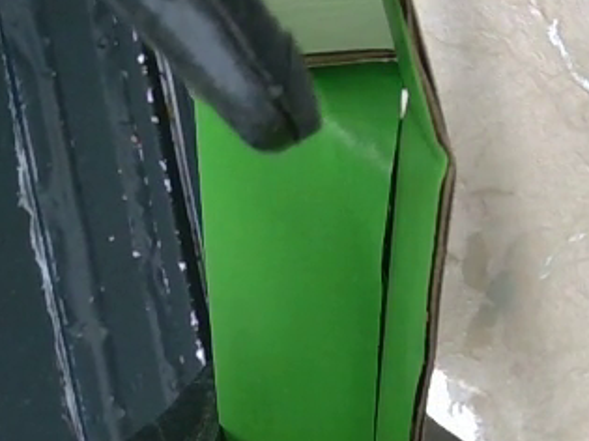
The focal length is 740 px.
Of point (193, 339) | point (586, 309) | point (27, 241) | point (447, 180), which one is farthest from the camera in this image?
point (27, 241)

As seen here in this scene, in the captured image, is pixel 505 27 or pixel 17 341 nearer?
pixel 505 27

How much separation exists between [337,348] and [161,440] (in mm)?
27

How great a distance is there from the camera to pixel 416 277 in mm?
80

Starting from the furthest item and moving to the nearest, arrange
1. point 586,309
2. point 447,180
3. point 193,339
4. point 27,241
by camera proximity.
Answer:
point 27,241
point 193,339
point 586,309
point 447,180

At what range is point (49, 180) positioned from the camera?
0.302 meters

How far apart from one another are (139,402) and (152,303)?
0.135ft

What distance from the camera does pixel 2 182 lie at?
1.009 feet

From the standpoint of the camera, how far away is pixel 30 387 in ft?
1.005

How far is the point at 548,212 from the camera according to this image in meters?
0.239

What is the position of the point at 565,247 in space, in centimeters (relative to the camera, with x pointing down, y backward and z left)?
(0.9, -23.8, -8.8)

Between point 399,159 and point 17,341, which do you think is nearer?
point 399,159

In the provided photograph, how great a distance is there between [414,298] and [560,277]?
17.5 cm

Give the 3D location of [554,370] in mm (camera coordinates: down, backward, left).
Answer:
(50, -240, -87)

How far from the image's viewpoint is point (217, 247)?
0.297ft

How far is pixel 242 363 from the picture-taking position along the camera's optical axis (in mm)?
94

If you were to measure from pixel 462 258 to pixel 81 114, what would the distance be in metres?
0.159

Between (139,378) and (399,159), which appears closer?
(399,159)

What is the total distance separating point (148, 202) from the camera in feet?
0.949

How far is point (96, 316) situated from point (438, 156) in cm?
24.5

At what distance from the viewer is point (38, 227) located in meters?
0.302

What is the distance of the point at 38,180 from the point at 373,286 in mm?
250

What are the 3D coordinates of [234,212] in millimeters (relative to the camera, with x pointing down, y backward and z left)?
(-1, -88, 7)
